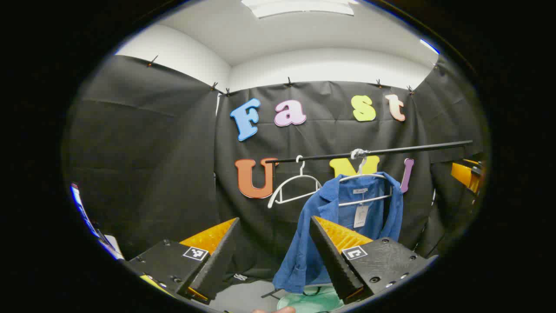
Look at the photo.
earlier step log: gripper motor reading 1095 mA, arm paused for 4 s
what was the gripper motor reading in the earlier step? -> 1095 mA
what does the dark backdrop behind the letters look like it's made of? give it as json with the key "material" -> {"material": "fabric"}
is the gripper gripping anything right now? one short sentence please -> no, the jaws are open and don't seem to be gripping anything.
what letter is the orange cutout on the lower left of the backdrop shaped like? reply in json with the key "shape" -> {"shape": "letter u"}
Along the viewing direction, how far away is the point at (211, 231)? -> 0.100 meters
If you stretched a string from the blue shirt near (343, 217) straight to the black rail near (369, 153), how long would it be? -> 0.244 meters
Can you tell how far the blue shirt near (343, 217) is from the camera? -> 0.372 meters
